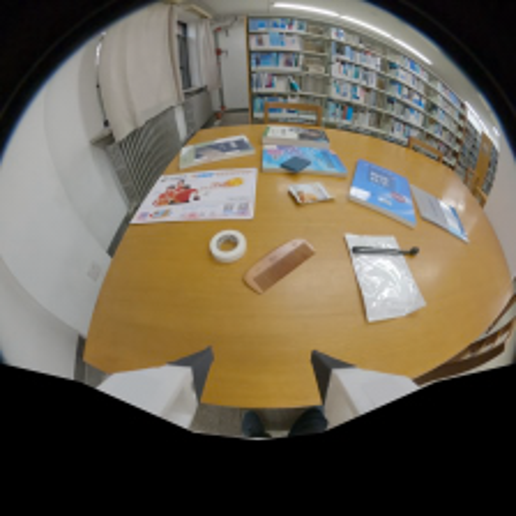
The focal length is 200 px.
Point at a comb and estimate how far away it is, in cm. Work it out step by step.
Pixel: (286, 259)
Edges: (271, 254), (285, 273)
Size in the image = √((285 − 271)² + (273 − 254)²) = 24 px
Real size ≈ 4.1 cm
Distance = focal length × real size / size in the image = 200 × 4.1 / 24 = 34.2 cm
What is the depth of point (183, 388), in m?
0.076
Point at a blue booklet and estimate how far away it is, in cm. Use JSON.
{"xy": [388, 192], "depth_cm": 47.5}
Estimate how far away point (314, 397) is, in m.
0.218
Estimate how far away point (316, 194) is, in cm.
45.7
